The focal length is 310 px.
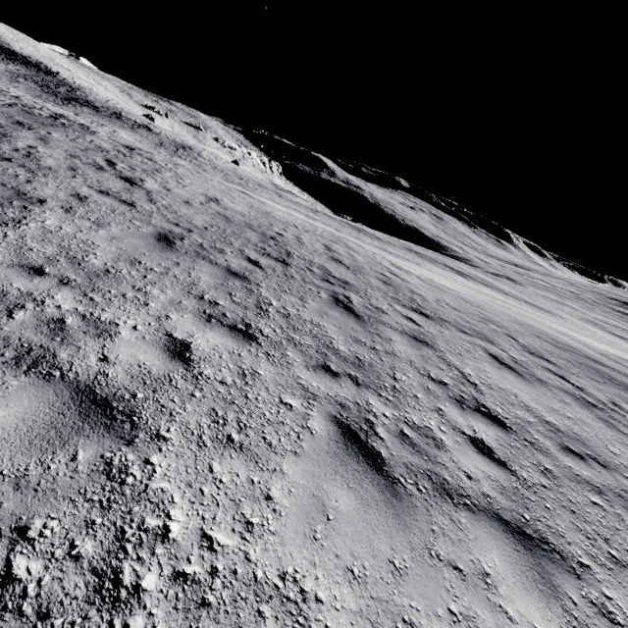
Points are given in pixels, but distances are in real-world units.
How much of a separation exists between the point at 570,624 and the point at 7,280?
21.1 feet

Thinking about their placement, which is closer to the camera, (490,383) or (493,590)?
(493,590)

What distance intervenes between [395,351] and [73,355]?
4.83 metres

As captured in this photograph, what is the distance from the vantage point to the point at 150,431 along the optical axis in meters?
2.62

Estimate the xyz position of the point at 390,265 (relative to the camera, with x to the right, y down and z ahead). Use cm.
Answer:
(355, -227, 1467)

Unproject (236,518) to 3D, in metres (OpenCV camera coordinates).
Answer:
(-0.55, 1.46, 2.24)

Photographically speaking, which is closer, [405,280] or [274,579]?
[274,579]

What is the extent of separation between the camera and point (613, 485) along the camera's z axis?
14.7ft

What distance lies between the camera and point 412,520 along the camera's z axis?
2764 millimetres

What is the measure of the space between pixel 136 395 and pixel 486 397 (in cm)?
542

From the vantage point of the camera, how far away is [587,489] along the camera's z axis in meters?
4.17

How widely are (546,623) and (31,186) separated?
10.0 m

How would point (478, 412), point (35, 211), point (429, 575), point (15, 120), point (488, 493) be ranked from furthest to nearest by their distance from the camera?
point (15, 120) > point (35, 211) > point (478, 412) > point (488, 493) > point (429, 575)

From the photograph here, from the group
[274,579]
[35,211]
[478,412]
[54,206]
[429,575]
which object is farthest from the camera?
[54,206]

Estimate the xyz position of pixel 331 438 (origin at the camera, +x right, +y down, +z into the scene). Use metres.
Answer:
(0.18, 1.31, 3.32)

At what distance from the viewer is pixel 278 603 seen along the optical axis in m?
1.89

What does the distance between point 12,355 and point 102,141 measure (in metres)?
16.0

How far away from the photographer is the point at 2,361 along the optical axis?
8.86 feet

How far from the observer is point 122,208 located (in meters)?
7.45

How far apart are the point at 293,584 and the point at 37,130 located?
52.0ft

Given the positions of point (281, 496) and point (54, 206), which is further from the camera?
point (54, 206)

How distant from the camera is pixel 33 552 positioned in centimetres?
170

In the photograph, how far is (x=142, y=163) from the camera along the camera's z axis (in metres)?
13.4
